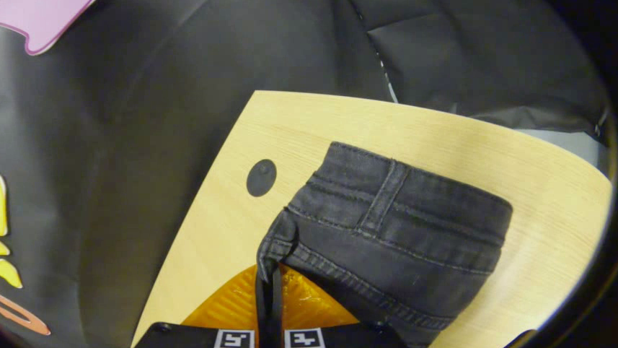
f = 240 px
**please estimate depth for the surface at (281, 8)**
That's 369 millimetres.

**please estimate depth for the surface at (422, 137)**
That's 192 millimetres.

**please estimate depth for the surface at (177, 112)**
That's 343 millimetres.

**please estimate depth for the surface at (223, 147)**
That's 405 millimetres.

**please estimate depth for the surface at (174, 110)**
That's 337 millimetres.

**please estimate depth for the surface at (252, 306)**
That's 89 millimetres.

